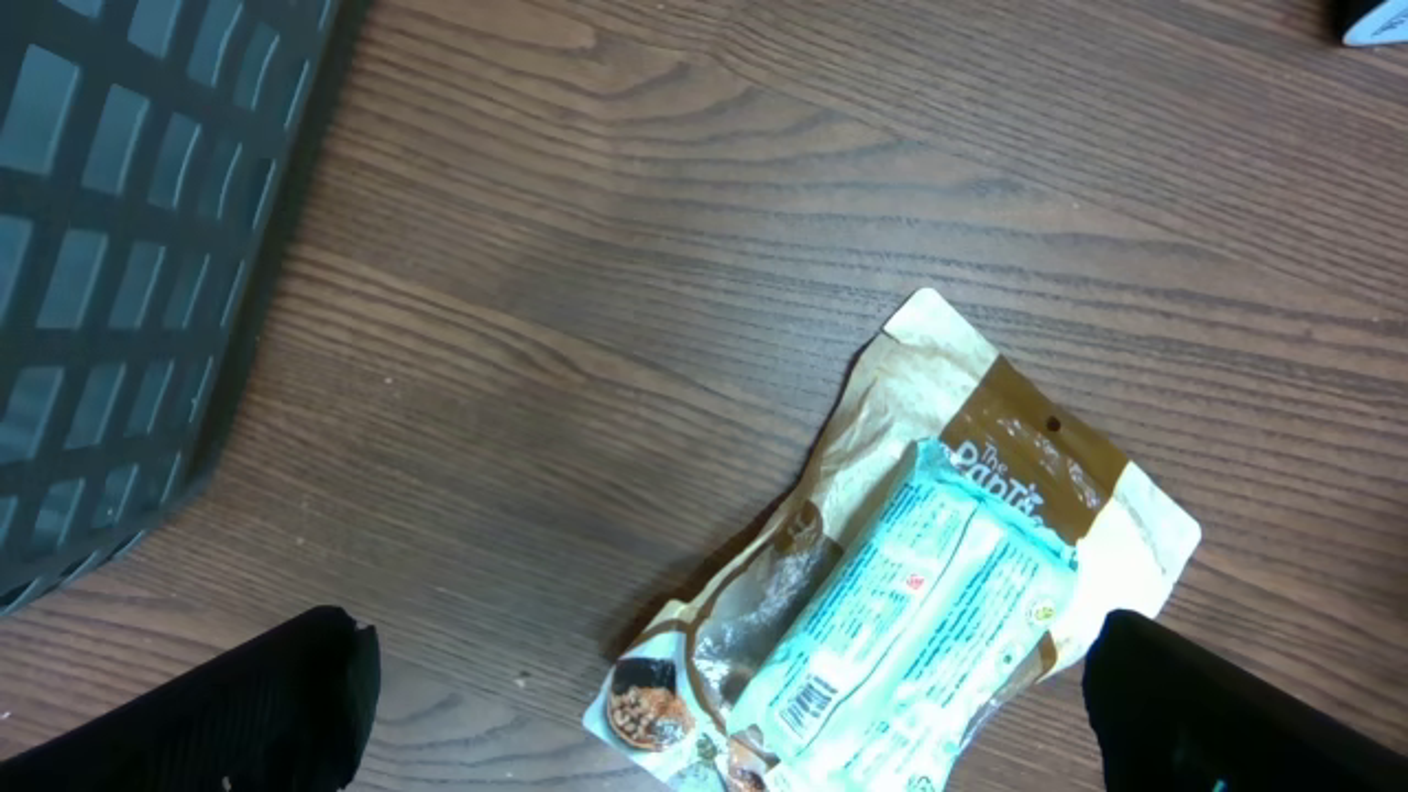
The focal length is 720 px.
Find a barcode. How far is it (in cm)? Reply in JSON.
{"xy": [808, 705], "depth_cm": 25.5}
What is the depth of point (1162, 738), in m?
0.08
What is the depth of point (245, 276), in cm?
25.2
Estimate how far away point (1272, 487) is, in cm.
30.6
